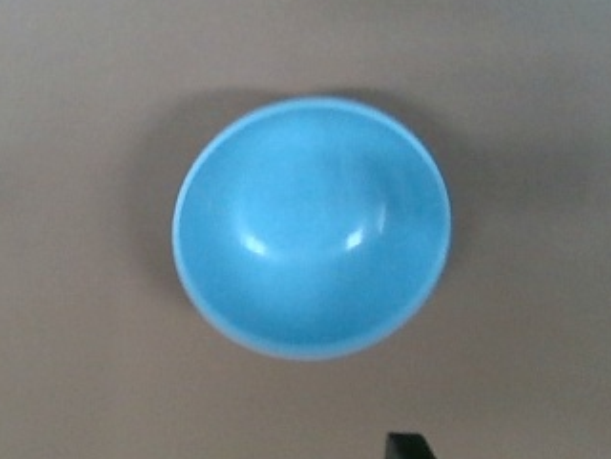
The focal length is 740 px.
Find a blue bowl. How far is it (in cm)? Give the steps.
Pixel: (312, 213)
Endpoints: (214, 326), (407, 132)
Size in pixels = √((407 − 214)² + (326 − 132)²) = 274 px
Real size ≈ 13.6 cm
Distance = focal length × real size ÷ size in pixels = 740 × 13.6 ÷ 274 = 36.7 cm
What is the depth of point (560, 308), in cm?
43.3
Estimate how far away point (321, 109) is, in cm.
35.9
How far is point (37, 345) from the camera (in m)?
0.45
